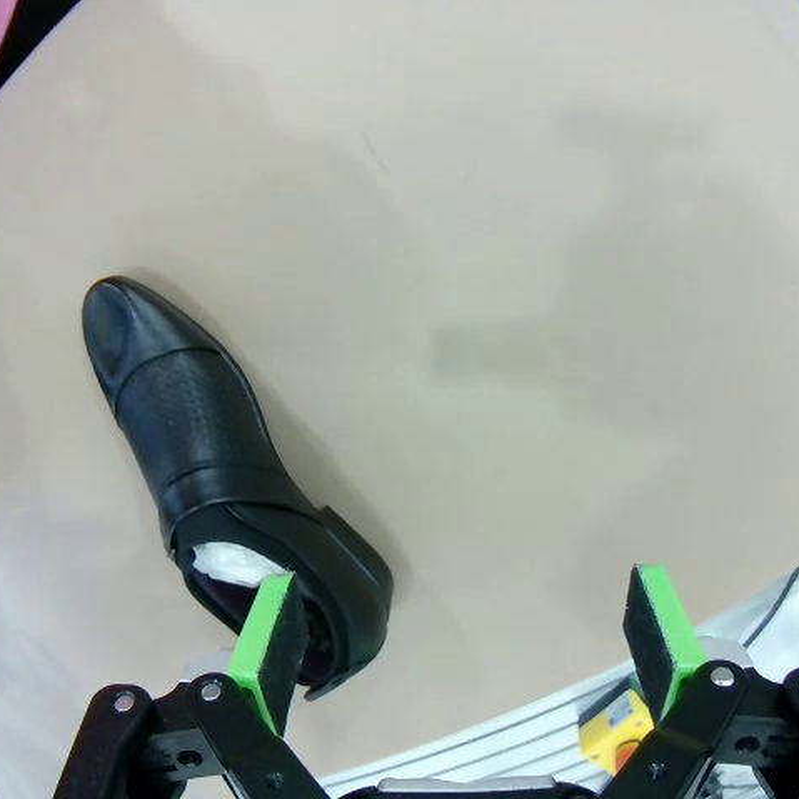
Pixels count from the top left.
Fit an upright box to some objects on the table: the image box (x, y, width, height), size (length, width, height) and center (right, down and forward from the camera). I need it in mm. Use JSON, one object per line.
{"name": "black leather shoe", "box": [82, 277, 310, 420], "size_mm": [257, 76, 95], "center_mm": [-104, 37, 327]}

